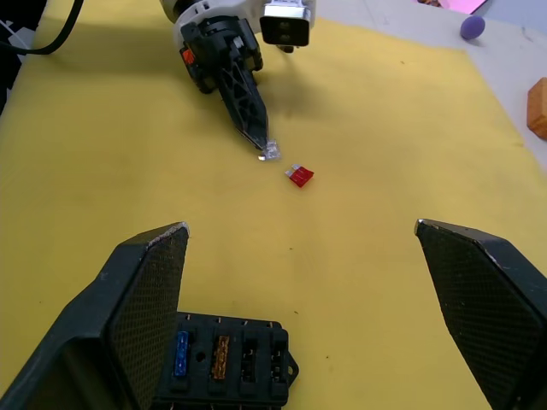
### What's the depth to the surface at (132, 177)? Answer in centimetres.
Around 22.5 cm.

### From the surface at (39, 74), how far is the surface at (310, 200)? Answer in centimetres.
Around 23.0 cm.

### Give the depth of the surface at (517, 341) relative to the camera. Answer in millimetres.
Around 62 mm.

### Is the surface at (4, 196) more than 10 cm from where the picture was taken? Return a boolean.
True

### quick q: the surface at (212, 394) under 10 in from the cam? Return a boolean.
True

